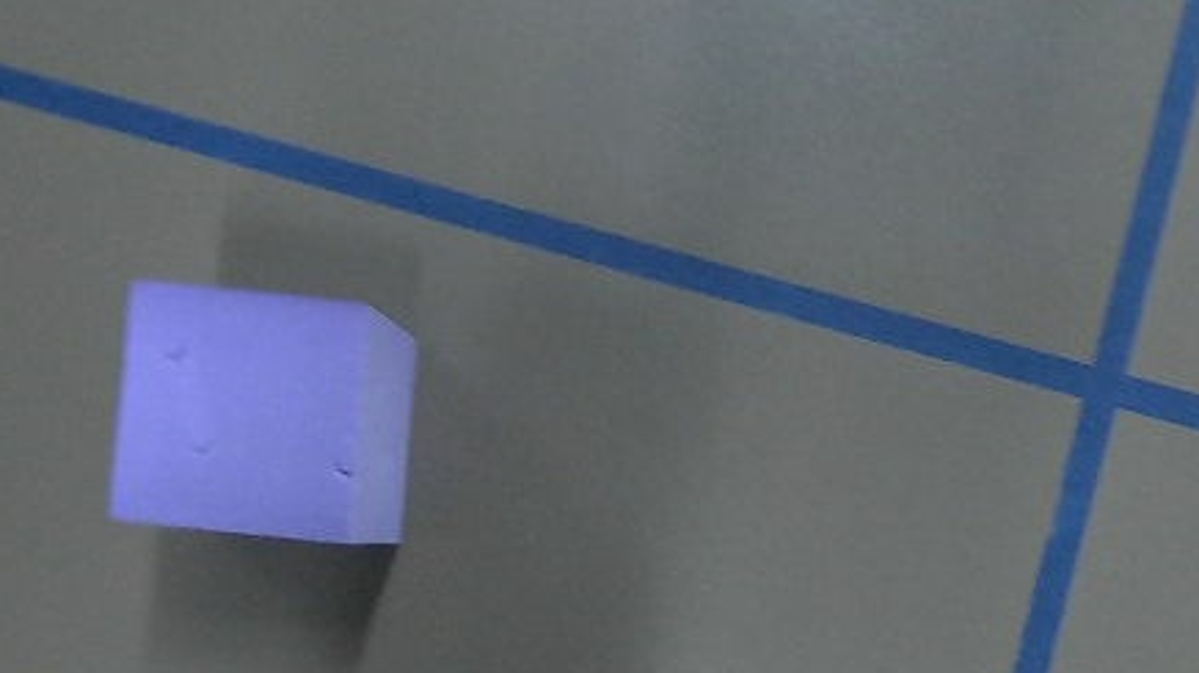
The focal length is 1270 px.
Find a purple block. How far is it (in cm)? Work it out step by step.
Location: (263, 401)
Endpoints: (122, 400), (408, 427)
Apparent span = √((408 - 122)² + (427 - 400)²) = 287 px
True span ≈ 7.6 cm
Distance from the camera = focal length × true span / apparent span = 1270 × 7.6 / 287 = 33.6 cm
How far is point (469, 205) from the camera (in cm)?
38.0
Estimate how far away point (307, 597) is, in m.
0.378
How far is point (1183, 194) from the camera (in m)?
0.374
